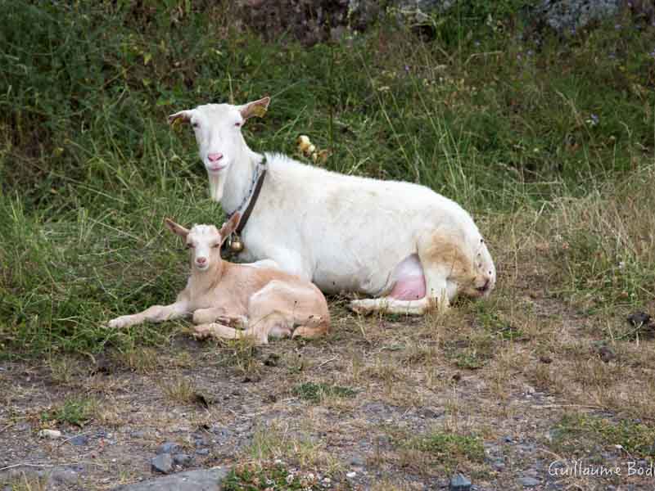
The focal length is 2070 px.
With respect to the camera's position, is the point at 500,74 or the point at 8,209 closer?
the point at 8,209

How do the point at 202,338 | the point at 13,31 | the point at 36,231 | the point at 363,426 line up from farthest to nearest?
the point at 13,31, the point at 36,231, the point at 202,338, the point at 363,426

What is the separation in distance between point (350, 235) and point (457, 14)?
7243 millimetres

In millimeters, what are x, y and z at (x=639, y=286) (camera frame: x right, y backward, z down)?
(2013, -13333, 261)

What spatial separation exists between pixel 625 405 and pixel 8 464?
3071mm

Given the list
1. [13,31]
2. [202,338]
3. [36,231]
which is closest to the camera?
[202,338]

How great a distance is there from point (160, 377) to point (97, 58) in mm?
6840

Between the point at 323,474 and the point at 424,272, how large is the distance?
4.77 m

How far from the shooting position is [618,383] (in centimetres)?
1080

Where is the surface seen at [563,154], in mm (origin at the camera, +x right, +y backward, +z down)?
(2068, -18106, -799)

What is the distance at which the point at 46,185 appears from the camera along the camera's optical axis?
1632cm

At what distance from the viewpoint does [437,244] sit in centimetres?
1313

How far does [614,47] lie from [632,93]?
2.88ft

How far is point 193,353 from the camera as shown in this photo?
457 inches

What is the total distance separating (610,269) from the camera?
45.3 feet

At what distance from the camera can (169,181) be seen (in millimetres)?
16415

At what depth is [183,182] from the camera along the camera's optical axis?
1654 cm

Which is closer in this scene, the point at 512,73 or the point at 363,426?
the point at 363,426

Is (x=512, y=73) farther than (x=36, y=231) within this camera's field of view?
Yes

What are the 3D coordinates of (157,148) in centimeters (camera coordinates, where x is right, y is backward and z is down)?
(-136, -1655, -78)

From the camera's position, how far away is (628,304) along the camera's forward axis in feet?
43.1

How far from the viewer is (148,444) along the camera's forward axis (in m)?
9.25

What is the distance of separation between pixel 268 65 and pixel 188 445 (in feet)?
31.7
